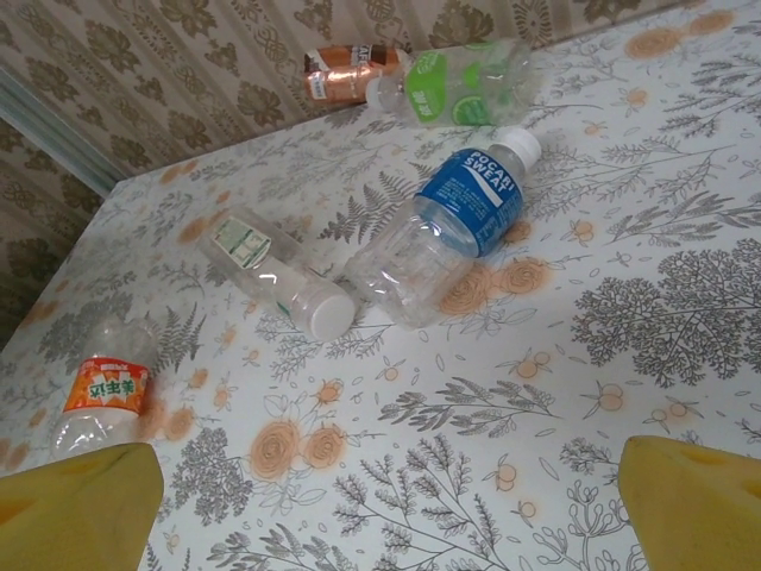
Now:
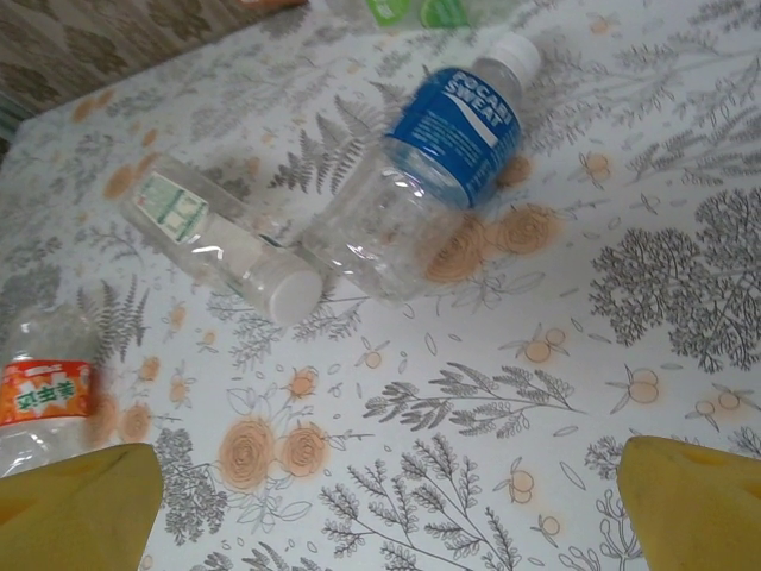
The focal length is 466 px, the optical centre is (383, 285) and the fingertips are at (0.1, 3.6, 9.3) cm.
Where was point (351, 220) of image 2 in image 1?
[384, 254]
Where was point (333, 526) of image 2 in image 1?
[343, 509]
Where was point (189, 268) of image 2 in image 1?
[248, 291]
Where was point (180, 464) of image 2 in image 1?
[214, 457]
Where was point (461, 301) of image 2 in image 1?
[467, 329]
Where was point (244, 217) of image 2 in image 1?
[297, 255]
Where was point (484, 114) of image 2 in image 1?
[492, 182]
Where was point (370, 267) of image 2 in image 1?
[397, 294]
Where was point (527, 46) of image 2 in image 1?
[530, 138]
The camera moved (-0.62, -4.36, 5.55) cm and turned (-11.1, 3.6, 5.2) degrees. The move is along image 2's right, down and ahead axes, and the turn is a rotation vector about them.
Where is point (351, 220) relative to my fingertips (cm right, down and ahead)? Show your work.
Same point in image 1: (384, 254)
Lens distortion: small
Without the rotation = (384, 254) rotated by (11.1, -3.6, -5.2) degrees = (347, 162)
Shift in y = 162 - 220 = -58 px
Pixels from centre = 162 - 285 = -123 px
Depth = (focal length * move down - pixels from centre * move ahead) / shift = (466 * (-4.36) - (-123) * 5.55) / (-58) = (-2031.76 - (-682.65)) / (-58) = -1349.11 / (-58) = 23.3 cm
Right of the camera = (x - centre x) * depth / focal length = (351 - 383) * 23.3 / 466 = -1.6 cm
Down from the camera = (y - centre y) * depth / focal length = (220 - 285) * 23.3 / 466 = -3.2 cm
From the fingertips = (right, down, depth) - fingertips = (-1.6, -3.2, 23.3) - (0.1, 3.6, 9.3) = (-1.7, -6.8, 14.0) cm
Would the fingertips close on that exact spot? no
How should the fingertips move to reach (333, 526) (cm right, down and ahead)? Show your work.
Same point in image 1: (343, 509)
Lens distortion: small
Without the rotation = (343, 509) rotated by (11.1, -3.6, -5.2) degrees = (332, 411)
Shift in y = 411 - 526 = -115 px
Pixels from centre = 411 - 285 = 126 px
Depth = (focal length * move down - pixels from centre * move ahead) / shift = (466 * (-4.36) - 126 * 5.55) / (-115) = (-2031.76 - 699.3) / (-115) = -2731.06 / (-115) = 23.7 cm
Right of the camera ~ -2.6 cm
Down from the camera ~ 12.4 cm
From the fingertips = (right, down, depth) - fingertips = (-2.6, 12.4, 23.7) - (0.1, 3.6, 9.3) = (-2.7, 8.8, 14.4) cm
Would the fingertips close on that exact spot? no
